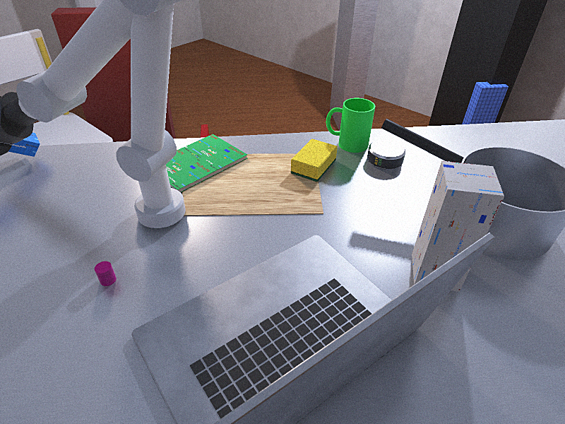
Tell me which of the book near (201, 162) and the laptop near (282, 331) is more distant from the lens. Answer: the book
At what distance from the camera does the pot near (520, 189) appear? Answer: 82.6 cm
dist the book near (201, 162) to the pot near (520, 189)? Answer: 68.2 cm
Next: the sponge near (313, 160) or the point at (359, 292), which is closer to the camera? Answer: the point at (359, 292)
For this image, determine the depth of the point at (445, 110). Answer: 264.3 cm
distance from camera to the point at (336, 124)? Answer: 286.6 cm
